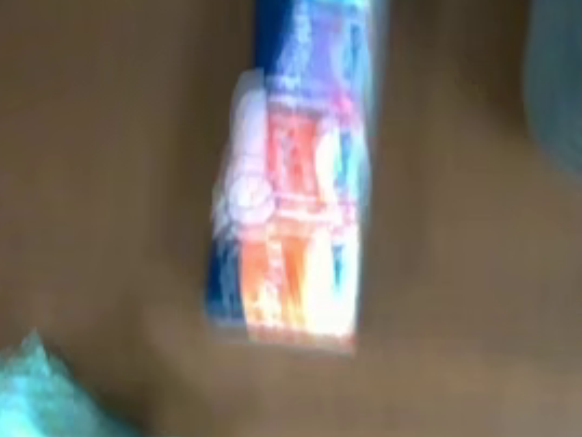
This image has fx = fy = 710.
The spot at pixel (x=338, y=14) has a depth from the camera of 0.358 m.
The depth at the spot at pixel (x=572, y=347) is 0.374 m.
The distance of the spot at pixel (x=546, y=312) from the spot at pixel (x=217, y=70) is about 0.234 m.
The depth at the spot at pixel (x=135, y=100) is 0.423 m.
